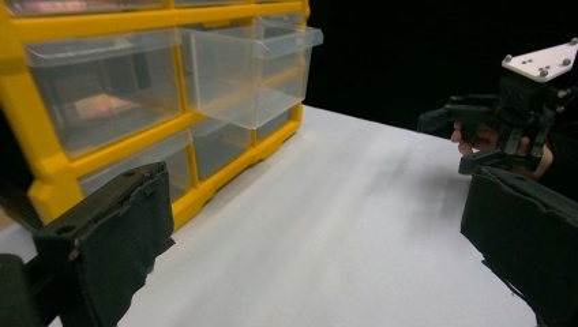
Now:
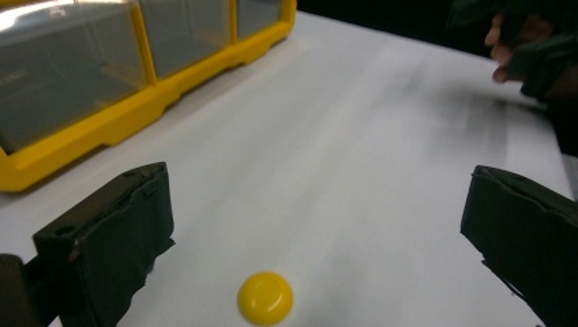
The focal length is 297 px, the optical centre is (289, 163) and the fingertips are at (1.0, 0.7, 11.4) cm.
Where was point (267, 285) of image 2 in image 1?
out of view
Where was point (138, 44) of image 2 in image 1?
[188, 160]
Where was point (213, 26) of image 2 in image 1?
[238, 132]
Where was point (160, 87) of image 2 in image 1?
[200, 188]
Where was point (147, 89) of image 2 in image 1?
[192, 191]
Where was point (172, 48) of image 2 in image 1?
[209, 155]
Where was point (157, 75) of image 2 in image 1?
[199, 179]
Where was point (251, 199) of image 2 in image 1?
[269, 279]
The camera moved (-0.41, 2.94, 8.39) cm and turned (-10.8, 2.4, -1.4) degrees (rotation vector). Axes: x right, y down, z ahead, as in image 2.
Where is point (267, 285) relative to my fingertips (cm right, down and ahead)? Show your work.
Match in image 1: out of view, so can't triangulate
Depth by eye ≈ 16.0 cm
Right of the camera = (x − centre x) × depth / focal length = (267 − 289) × 16.0 / 297 = -1.2 cm
Down from the camera = (y − centre y) × depth / focal length = (285 − 163) × 16.0 / 297 = 6.6 cm
Offset = (right, down, depth) − fingertips = (-1.2, 6.6, 16.0) − (1.0, 0.7, 11.4) = (-2.2, 5.9, 4.6) cm
Between the fingers? no
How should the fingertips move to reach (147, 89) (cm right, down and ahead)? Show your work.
Match in image 1: (192, 191)
Lens distortion: small
Without the rotation = (192, 191) rotated by (10.8, -2.4, 1.4) degrees = (178, 132)
Disparity in y = 132 − 89 = 43 px
Pixels from centre = 132 − 163 = -31 px
Depth = (focal length × move down − pixels from centre × move ahead) / disparity = (297 × 2.94 − (-31) × 8.39) / 43 = (873.18 − (-260.09)) / 43 = 1133.27 / 43 = 26.4 cm
Right of the camera = (x − centre x) × depth / focal length = (147 − 289) × 26.4 / 297 = -12.6 cm
Down from the camera = (y − centre y) × depth / focal length = (89 − 163) × 26.4 / 297 = -6.6 cm
Offset = (right, down, depth) − fingertips = (-12.6, -6.6, 26.4) − (1.0, 0.7, 11.4) = (-13.6, -7.3, 15.0) cm
Between the fingers? no
